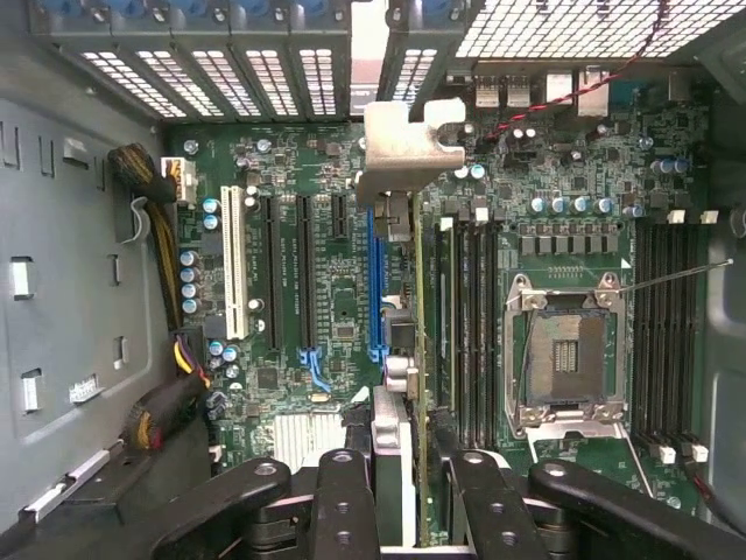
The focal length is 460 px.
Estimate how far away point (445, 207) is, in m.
0.269
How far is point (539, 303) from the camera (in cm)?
27.4
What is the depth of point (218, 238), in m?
0.263
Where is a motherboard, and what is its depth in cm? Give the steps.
Location: (568, 209)
Endpoints: (182, 274), (701, 306)
Size in the image = √((701 - 182)² + (306 - 274)²) = 520 px
Real size ≈ 31.7 cm
Distance = focal length · real size / size in the image = 460 · 31.7 / 520 = 28.0 cm
